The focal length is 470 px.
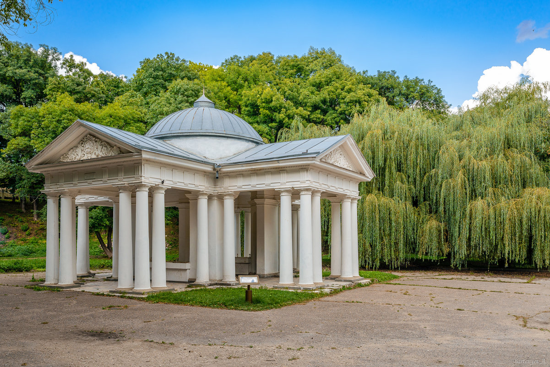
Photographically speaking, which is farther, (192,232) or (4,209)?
(4,209)

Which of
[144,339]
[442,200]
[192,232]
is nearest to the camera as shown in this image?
[144,339]

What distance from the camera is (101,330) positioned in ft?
33.3

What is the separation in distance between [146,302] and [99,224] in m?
19.0

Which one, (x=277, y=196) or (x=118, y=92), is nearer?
(x=277, y=196)

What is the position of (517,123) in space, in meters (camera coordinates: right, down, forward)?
(12.43, -3.07, 24.22)

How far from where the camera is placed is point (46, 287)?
1775 centimetres

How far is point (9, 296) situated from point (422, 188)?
19193 millimetres

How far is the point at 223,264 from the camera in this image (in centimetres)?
1875

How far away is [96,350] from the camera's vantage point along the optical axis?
826 centimetres

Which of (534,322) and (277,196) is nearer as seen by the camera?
(534,322)

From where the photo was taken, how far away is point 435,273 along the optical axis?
2467 centimetres

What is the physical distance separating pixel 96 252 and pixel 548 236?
31132mm

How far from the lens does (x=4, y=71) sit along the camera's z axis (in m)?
40.3

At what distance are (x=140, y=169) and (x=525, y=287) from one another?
1506cm

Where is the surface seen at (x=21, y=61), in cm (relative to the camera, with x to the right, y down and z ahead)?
(-2177, -1045, 4056)

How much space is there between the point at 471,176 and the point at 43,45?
38.7m

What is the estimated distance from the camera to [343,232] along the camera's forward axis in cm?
1980

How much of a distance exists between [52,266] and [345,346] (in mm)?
13645

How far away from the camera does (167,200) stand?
2278cm

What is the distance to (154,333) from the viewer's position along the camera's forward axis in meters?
9.77

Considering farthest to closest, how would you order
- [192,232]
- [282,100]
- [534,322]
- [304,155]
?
1. [282,100]
2. [192,232]
3. [304,155]
4. [534,322]

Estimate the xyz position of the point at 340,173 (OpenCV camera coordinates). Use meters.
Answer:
(2.62, -0.38, 18.92)
